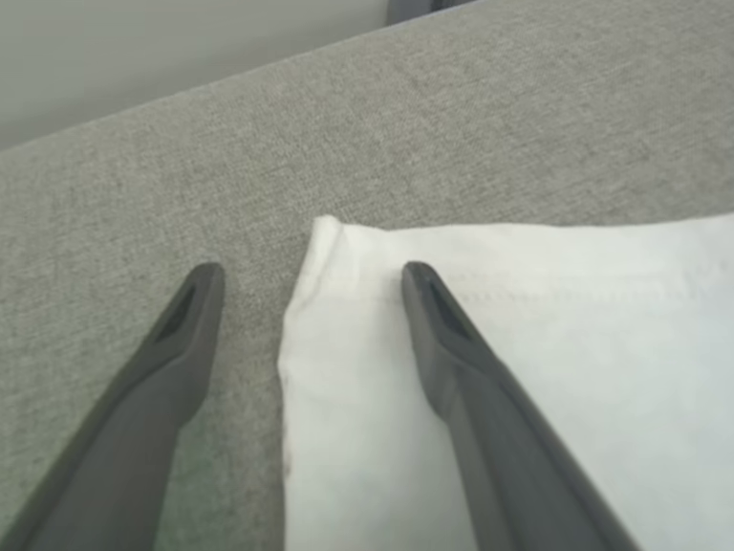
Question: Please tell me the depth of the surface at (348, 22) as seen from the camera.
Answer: Close to 16.4 inches.

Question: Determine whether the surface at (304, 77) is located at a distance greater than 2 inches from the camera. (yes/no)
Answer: Yes.

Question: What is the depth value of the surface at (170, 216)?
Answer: Estimated at 4.1 inches.

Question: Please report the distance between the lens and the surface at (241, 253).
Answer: Somewhere near 4.1 inches.

